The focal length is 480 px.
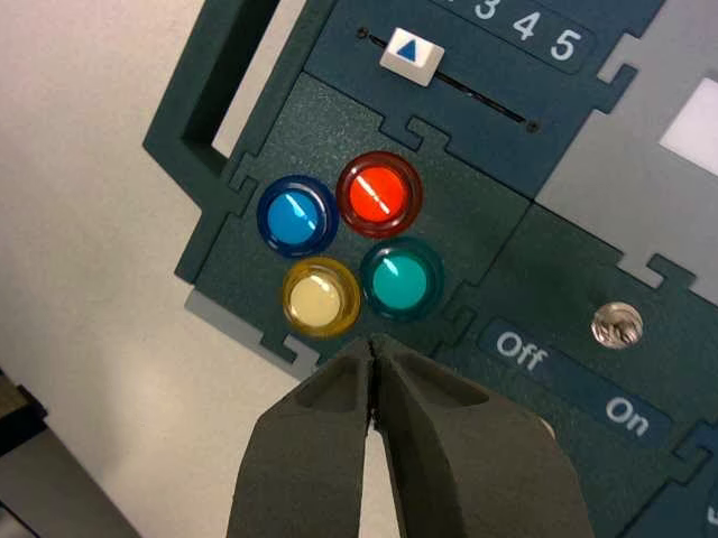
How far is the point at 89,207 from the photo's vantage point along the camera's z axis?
0.30m

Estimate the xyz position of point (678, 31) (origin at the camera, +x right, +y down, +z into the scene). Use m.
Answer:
(0.106, -0.079, 0.162)

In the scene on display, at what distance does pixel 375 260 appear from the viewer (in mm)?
182

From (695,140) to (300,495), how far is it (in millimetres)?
175

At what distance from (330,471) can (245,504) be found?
0.044ft

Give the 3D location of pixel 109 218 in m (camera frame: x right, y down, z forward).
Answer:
(-0.160, -0.033, 0.298)

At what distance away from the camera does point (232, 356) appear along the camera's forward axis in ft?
0.98

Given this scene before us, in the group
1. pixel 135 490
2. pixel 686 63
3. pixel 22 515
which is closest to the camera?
pixel 686 63

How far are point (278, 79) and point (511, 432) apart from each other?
15.5 centimetres

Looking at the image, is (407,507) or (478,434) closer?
(478,434)

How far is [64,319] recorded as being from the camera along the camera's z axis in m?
0.32

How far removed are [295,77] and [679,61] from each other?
0.435 ft

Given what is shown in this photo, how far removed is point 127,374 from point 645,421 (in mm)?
296

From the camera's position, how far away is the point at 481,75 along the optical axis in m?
0.17

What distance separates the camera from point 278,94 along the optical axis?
0.604ft

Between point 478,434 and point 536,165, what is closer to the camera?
point 478,434

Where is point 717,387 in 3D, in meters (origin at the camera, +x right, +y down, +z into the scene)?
(0.129, 0.043, 0.176)

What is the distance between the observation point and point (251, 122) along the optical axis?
0.614 ft

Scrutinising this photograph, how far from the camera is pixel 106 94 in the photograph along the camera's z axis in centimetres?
28.6

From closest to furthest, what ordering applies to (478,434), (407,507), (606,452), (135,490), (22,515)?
(478,434), (407,507), (606,452), (135,490), (22,515)

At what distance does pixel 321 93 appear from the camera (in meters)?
0.18

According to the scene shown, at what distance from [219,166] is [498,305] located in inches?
5.01
